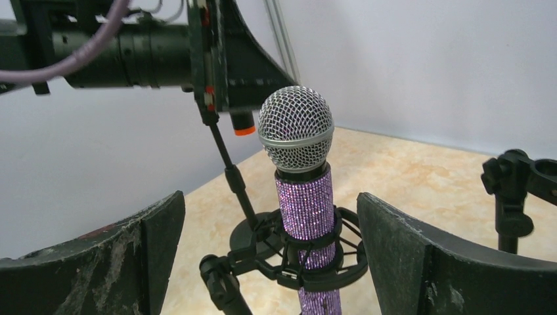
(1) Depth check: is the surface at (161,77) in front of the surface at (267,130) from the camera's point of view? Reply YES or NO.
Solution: NO.
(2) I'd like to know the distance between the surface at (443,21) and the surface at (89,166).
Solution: Somewhere around 78.3 cm.
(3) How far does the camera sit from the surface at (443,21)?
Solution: I'd say 50.2 cm.
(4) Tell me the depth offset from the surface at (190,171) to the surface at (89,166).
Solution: Something like -14.2 cm.
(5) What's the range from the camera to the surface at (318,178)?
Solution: Around 19.0 cm.
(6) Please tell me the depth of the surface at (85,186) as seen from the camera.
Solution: It's about 64.3 cm away.
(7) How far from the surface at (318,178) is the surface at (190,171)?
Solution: Somewhere around 64.8 cm.
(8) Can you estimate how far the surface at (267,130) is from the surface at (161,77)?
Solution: Somewhere around 13.5 cm.
